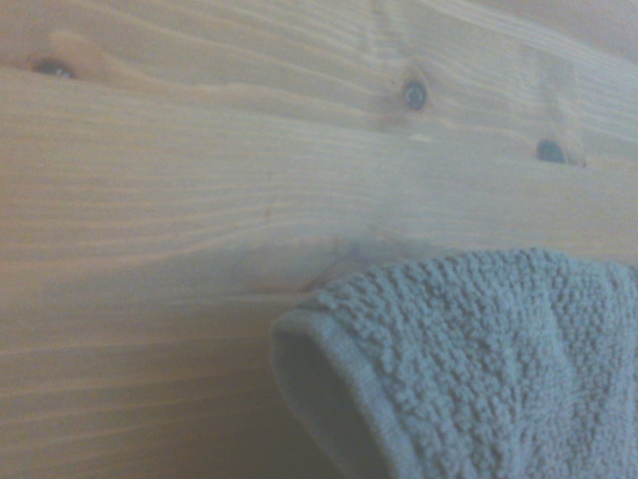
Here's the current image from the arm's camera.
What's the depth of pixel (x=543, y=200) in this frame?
Approximately 9.5 in
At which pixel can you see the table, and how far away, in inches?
(x=175, y=167), 5.7 in
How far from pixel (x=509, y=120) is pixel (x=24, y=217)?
Approximately 7.0 in
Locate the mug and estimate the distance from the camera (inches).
I can't find the mug in this picture.
